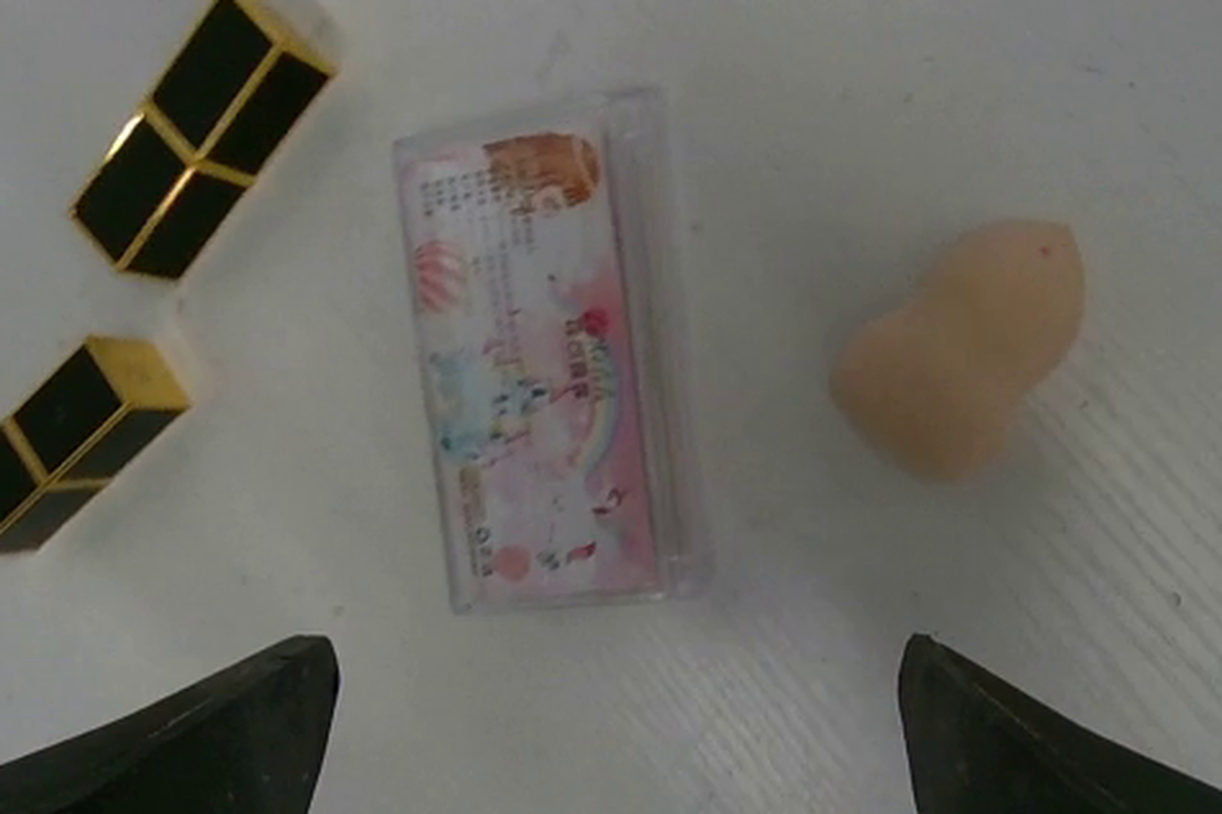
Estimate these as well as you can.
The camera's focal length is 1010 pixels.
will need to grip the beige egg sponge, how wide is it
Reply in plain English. Edge to edge, the beige egg sponge spans 1.1 in.
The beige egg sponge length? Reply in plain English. The longest visible dimension of the beige egg sponge is 2.1 in.
